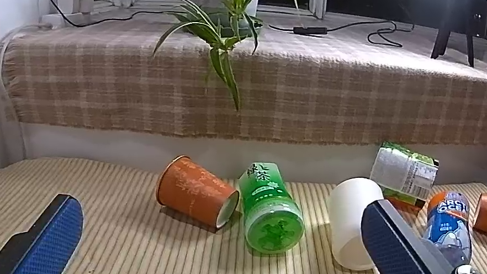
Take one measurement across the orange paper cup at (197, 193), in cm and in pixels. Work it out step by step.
Real span ≈ 5.9 cm
Edge pixels: (184, 213), (211, 173)
Span in the image = √((211 − 184)² + (213 − 173)²) = 48 px
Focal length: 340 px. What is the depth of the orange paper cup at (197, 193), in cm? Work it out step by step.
Distance = focal length × real span / span in the image = 340 × 5.9 / 48 = 41.8 cm
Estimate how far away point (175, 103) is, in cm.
48.6
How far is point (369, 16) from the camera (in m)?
1.194
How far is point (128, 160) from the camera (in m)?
0.527
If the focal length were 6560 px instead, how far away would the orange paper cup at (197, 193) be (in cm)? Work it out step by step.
Distance = focal length × real span / span in the image = 6560 × 5.9 / 48 = 806.3 cm
